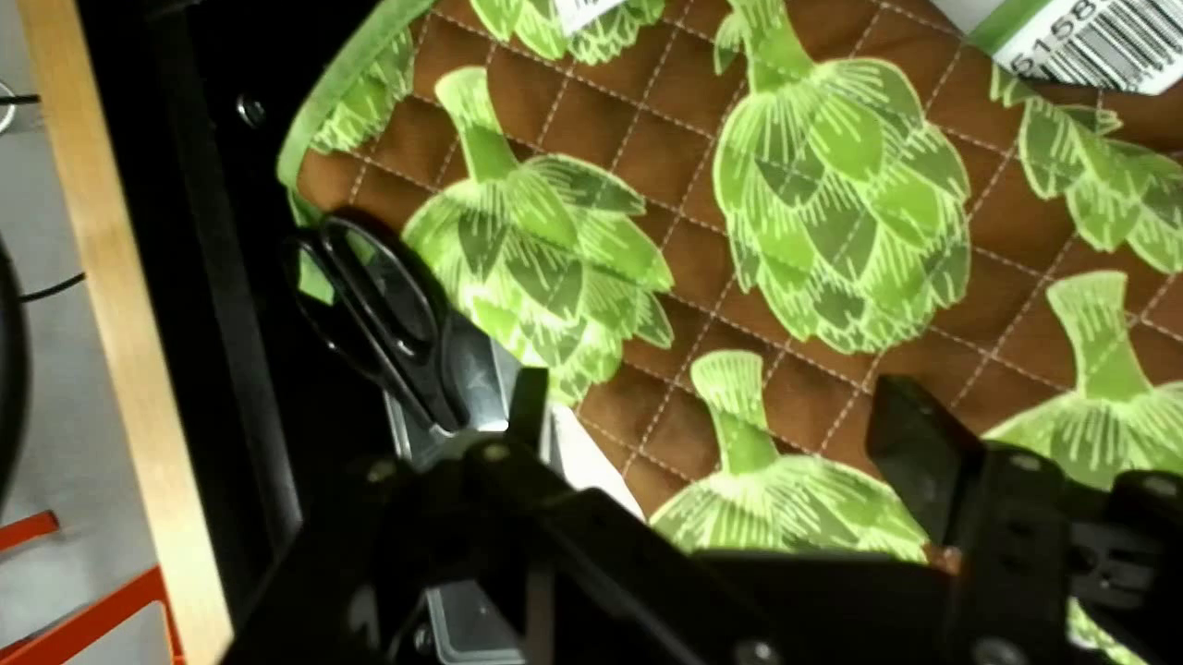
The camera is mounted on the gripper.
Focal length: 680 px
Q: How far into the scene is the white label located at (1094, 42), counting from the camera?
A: 173 millimeters, roughly.
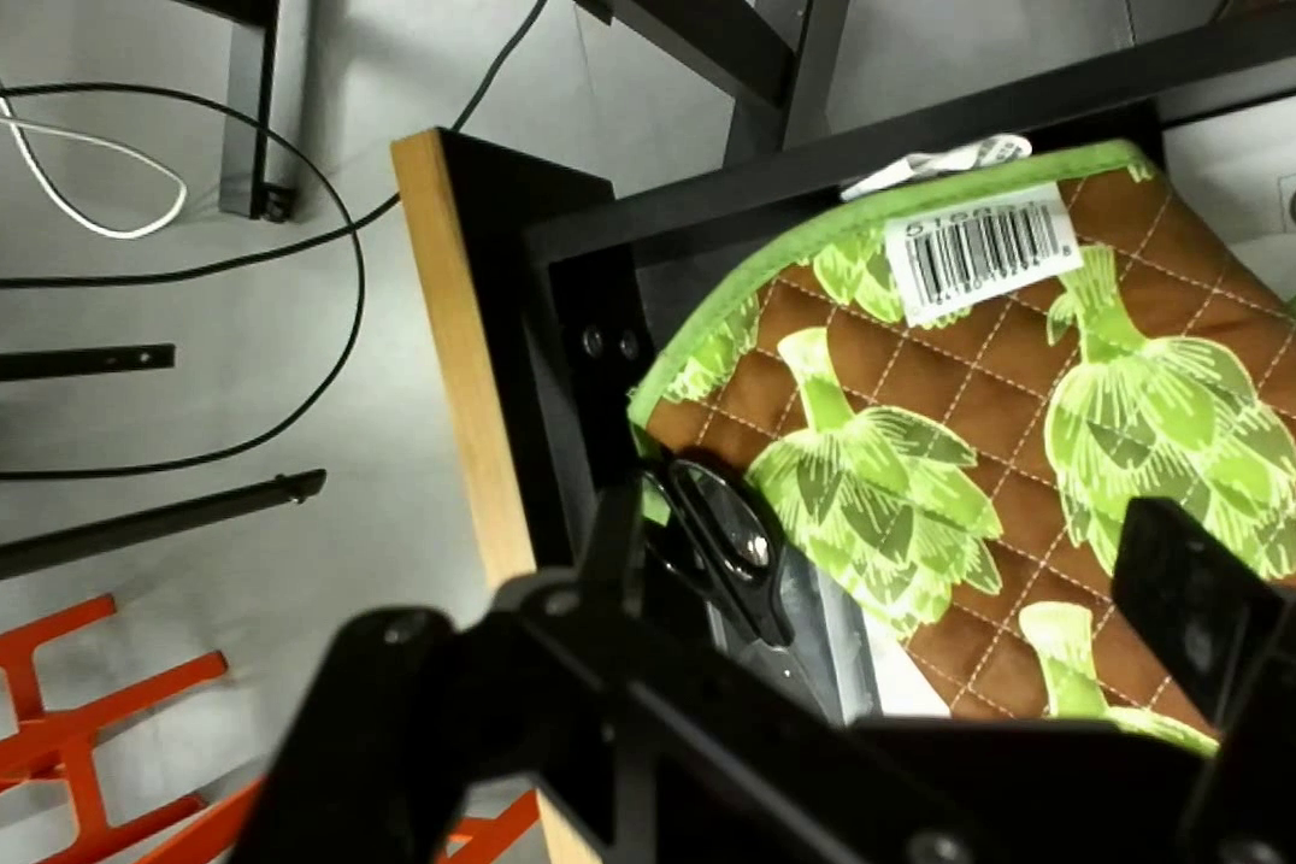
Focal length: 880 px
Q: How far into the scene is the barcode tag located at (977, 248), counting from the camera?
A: 242 millimeters, roughly.
